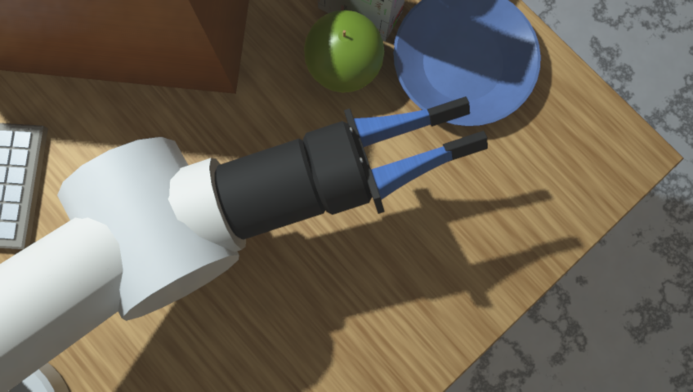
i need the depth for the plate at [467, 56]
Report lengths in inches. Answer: 26.0 inches
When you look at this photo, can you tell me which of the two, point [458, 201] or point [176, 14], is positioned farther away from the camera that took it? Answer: point [458, 201]
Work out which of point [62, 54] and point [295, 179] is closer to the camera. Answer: point [295, 179]
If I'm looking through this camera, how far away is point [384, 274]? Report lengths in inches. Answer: 24.5 inches
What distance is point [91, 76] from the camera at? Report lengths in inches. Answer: 25.4 inches
